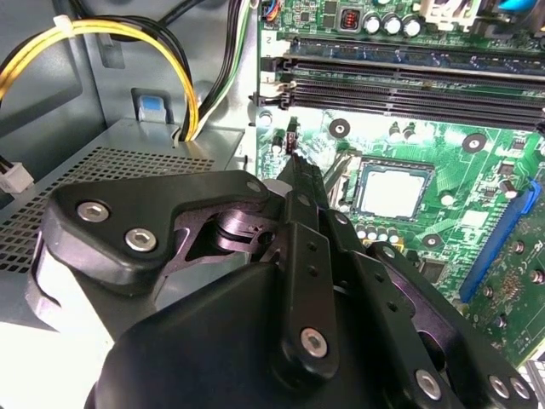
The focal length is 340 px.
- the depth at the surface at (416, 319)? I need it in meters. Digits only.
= 0.105
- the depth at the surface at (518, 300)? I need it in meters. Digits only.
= 0.188
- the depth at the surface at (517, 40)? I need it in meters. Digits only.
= 0.155
